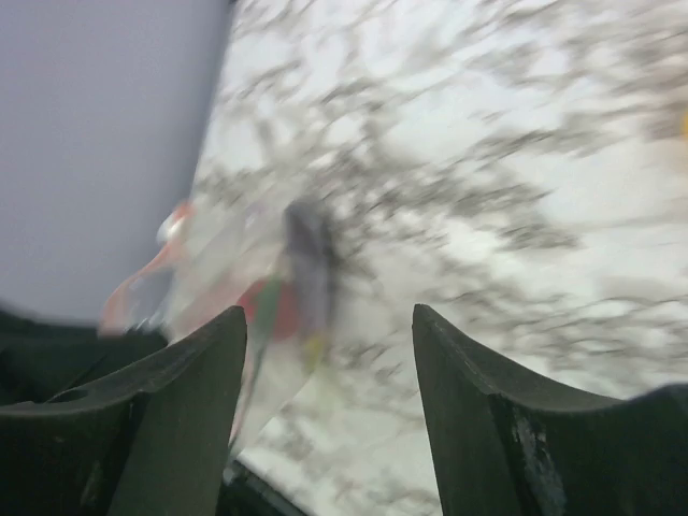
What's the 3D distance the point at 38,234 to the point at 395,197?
Approximately 0.482 metres
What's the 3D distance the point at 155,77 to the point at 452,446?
Approximately 0.697 metres
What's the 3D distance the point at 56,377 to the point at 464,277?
Approximately 0.338 metres
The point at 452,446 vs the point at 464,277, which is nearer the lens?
The point at 452,446
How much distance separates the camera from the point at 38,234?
Approximately 0.564 metres
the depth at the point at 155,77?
Approximately 0.632 metres
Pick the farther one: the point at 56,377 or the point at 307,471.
The point at 307,471
